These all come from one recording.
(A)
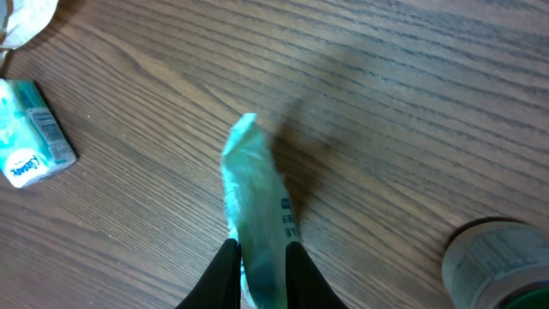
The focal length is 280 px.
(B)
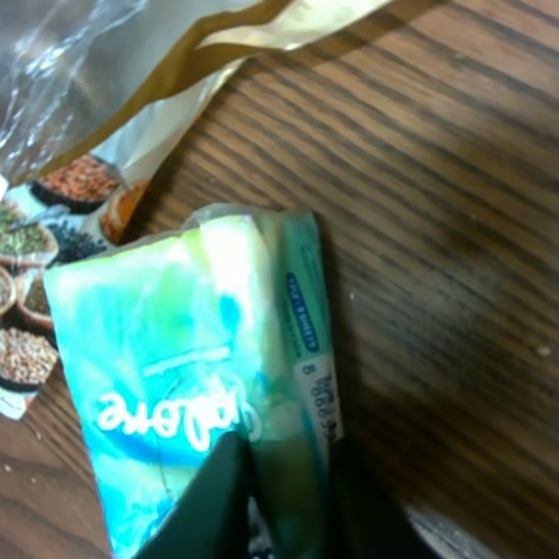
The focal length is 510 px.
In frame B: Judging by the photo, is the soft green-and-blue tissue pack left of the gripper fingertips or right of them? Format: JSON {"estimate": "left"}
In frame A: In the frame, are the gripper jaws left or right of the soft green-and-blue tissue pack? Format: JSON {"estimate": "right"}
